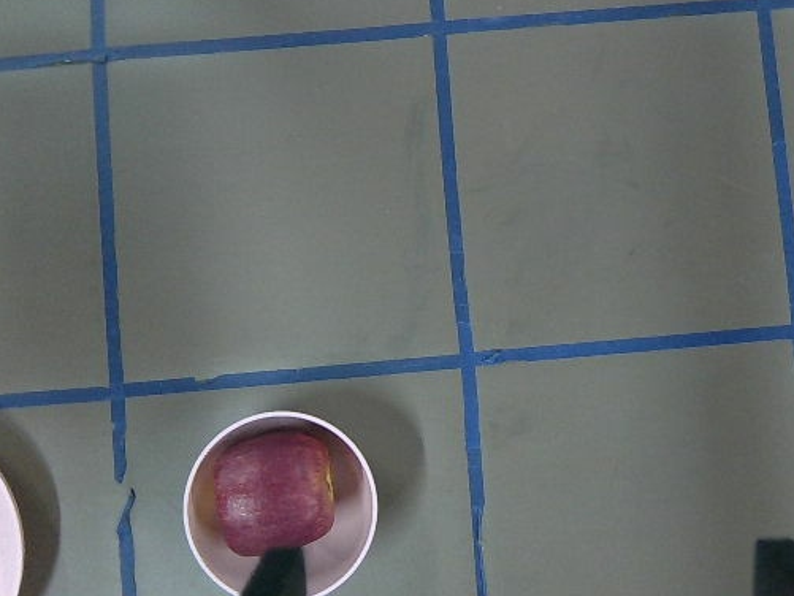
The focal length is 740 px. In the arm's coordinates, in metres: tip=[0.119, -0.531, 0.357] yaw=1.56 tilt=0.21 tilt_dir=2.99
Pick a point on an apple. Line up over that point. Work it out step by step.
Apple: pixel (271, 476)
Where the gripper would land: (479, 433)
Error right in the image: about -0.131 m
Error up in the image: about -0.019 m
Image right, in the arm's axes = (cos(yaw), sin(yaw)) = (cos(1.56), sin(1.56)) = (0.011, 1.000)
Image up, in the arm's axes = (-sin(yaw), cos(yaw)) = (-1.000, 0.011)
Move = error right * image right + error up * image up = -0.131 * (0.011, 1.000) + (-0.019) * (-1.000, 0.011) = (0.018, -0.131) m
Goal = tip + move = (0.119, -0.531) + (0.018, -0.131) = (0.137, -0.662) m
Distance to move = sqrt(0.018^2 + (-0.131)^2) = 0.132 m
Lined up to begin with (within 0.02 m)? 0.132 >= 0.02, so no
